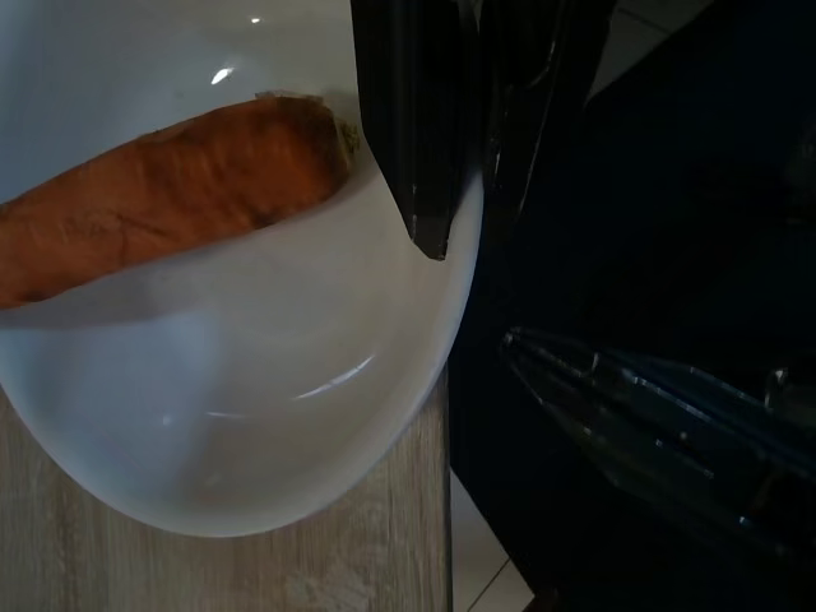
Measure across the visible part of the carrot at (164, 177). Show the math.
Real size ≈ 2.9 cm
Edges: (150, 134), (188, 249)
Size in the image = √((188 - 150)² + (249 - 134)²) = 121 px
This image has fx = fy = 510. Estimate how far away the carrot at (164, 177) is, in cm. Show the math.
Depth = focal length · real size / size in the image = 510 · 2.9 / 121 = 12.2 cm
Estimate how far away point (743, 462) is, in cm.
8.4
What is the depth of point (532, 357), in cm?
11.2
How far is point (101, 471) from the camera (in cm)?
13.1
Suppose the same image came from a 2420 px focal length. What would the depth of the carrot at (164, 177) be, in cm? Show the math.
Depth = focal length · real size / size in the image = 2420 · 2.9 / 121 = 58.0 cm
